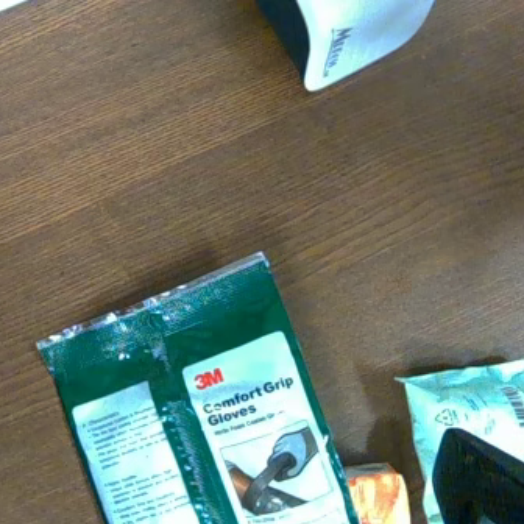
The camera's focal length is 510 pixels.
Sideways distance, fingertips to the pack at x=206, y=446, in mm? A rough figure will do.
Answer: right 10 mm
How far forward must the end effector still travel before its fingertips come level with the pack at x=206, y=446, in mm? A rough figure will do.
Answer: 135 mm
